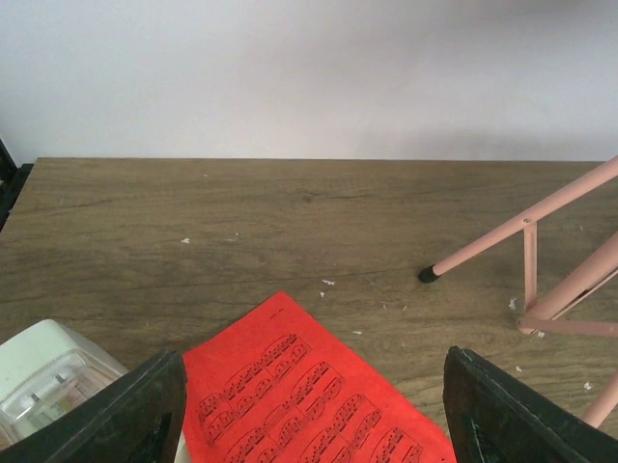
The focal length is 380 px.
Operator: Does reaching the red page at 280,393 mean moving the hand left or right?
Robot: Left.
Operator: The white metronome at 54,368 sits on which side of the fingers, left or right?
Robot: left
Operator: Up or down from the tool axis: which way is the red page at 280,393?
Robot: The gripper should go down.
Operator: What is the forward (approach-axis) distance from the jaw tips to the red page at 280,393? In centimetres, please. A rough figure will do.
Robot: Roughly 19 cm.
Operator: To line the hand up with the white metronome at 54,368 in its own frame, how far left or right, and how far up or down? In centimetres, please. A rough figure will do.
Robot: It's 12 cm left and 5 cm down.
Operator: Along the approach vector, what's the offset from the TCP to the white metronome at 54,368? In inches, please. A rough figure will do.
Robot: The white metronome at 54,368 is 2 in ahead.
